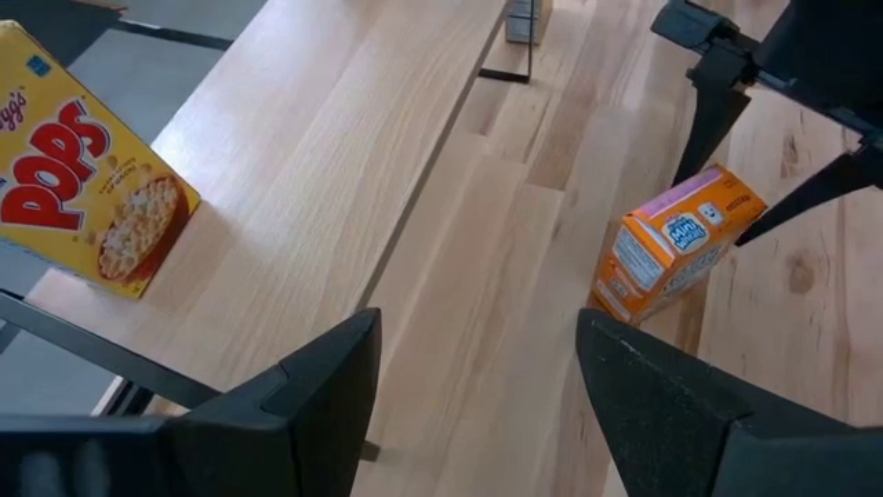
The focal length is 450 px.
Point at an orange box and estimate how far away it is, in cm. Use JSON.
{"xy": [678, 256], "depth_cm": 24.9}
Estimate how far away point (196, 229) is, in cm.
26.7
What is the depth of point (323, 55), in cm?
32.6
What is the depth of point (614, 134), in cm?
44.4
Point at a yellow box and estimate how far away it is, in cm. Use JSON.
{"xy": [83, 180], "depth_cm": 20.9}
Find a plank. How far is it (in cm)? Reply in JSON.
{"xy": [345, 180], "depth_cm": 27.1}
